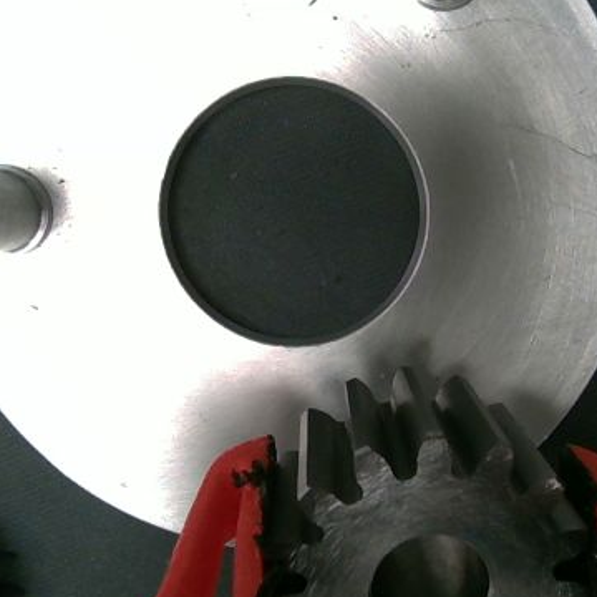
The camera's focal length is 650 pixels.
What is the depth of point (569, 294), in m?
0.13
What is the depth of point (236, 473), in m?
0.08
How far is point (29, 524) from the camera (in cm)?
13.1
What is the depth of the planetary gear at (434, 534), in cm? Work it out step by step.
True span ≈ 3.6 cm
Opposite edges: (296, 534), (584, 534)
Apparent span = 584 - 296 = 288 px
Depth = focal length * true span / apparent span = 650 * 3.6 / 288 = 8.1 cm
